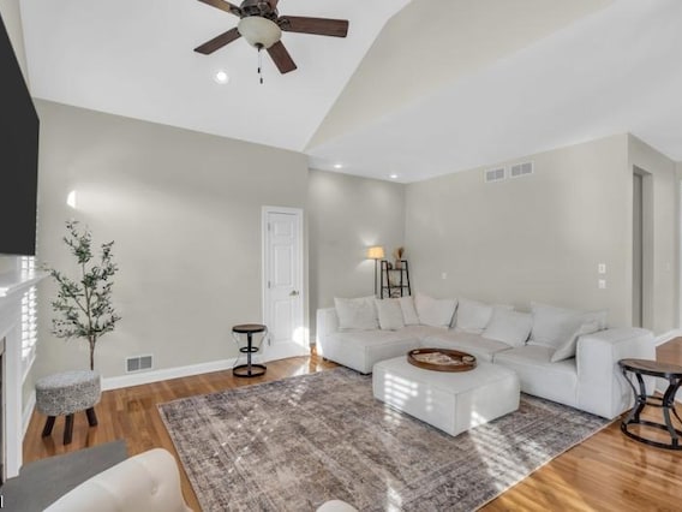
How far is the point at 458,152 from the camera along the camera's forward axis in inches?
198

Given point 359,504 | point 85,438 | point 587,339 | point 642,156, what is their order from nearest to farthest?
point 359,504 → point 85,438 → point 587,339 → point 642,156

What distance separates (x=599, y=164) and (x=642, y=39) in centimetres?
217

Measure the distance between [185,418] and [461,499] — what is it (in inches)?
92.1

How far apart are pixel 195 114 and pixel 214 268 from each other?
6.10ft

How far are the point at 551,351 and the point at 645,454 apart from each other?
4.49ft

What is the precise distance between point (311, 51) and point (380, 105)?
90 cm

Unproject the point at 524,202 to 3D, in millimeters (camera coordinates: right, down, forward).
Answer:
(2608, -766, 5202)

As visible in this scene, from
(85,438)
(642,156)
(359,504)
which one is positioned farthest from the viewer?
(642,156)

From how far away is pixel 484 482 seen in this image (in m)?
2.33

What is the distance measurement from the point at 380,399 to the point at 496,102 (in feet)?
10.2

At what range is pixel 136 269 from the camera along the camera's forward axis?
12.8 ft

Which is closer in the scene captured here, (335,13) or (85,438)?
(85,438)

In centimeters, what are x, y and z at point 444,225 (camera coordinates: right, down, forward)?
(181, -54, 631)

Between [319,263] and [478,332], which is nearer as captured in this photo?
[478,332]

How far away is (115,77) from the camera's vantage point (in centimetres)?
343

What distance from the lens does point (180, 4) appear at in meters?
3.02

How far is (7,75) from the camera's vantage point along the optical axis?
1.53 meters

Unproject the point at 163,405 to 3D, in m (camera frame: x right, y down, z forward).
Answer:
(-1.75, 1.47, 3.40)

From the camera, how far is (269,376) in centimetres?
430

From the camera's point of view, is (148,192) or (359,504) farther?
(148,192)

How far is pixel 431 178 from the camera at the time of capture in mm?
6554

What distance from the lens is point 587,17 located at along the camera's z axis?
2332 millimetres
